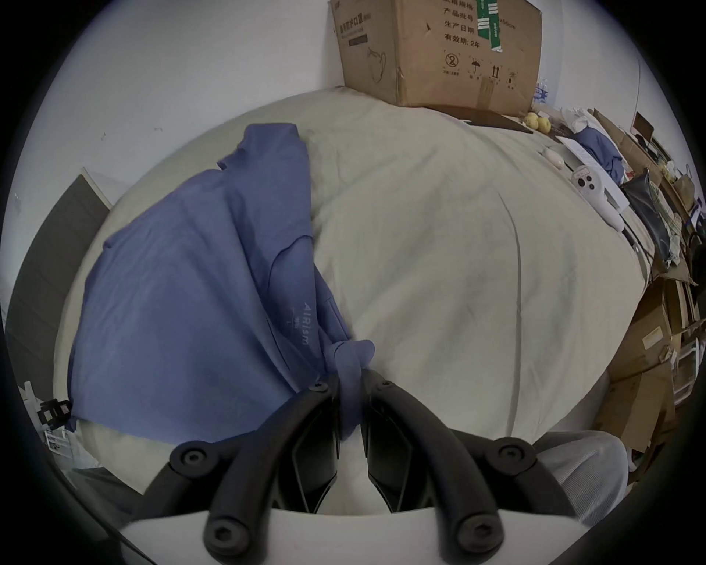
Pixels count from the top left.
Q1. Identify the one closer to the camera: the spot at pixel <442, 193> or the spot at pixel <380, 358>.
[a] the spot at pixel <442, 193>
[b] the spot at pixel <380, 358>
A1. b

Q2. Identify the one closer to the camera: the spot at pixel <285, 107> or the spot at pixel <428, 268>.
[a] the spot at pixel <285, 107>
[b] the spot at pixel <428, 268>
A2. b

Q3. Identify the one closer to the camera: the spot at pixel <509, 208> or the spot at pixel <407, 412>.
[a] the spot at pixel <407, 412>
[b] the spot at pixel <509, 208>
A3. a

